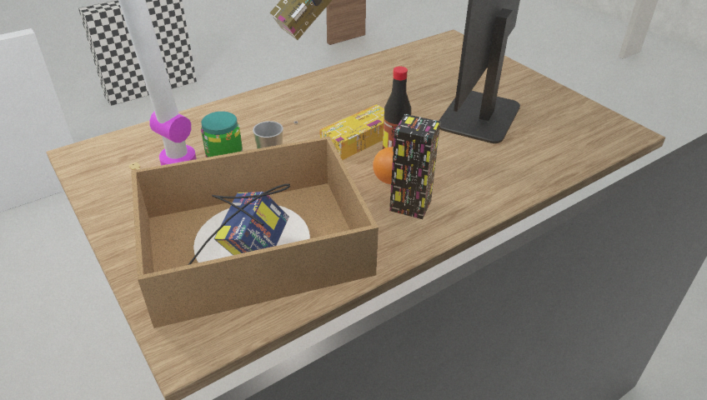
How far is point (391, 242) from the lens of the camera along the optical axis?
1.156 metres

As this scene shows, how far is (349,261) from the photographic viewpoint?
1.042 meters

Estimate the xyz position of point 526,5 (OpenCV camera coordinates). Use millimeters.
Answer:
(1286, -1447, 4351)

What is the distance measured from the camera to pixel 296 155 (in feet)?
4.017

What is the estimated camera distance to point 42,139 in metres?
2.427

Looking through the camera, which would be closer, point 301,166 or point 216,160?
point 216,160

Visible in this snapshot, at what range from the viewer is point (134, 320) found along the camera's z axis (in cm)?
100.3

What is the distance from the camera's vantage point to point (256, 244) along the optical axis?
1.038m

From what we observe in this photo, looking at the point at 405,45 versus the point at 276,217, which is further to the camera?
the point at 405,45

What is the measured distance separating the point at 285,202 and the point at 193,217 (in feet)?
0.626

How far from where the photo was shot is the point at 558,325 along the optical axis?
1.122m

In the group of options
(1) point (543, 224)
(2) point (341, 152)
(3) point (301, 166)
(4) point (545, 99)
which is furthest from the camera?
(4) point (545, 99)

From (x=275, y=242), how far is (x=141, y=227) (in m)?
0.237

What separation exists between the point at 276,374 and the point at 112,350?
4.908 ft

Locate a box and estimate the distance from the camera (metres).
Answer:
[413, 165], 1.135 metres

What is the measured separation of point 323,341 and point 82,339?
1.580 metres

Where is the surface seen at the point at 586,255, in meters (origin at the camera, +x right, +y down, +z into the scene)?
(0.402, 0.096, 1.011)

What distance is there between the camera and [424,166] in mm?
1127
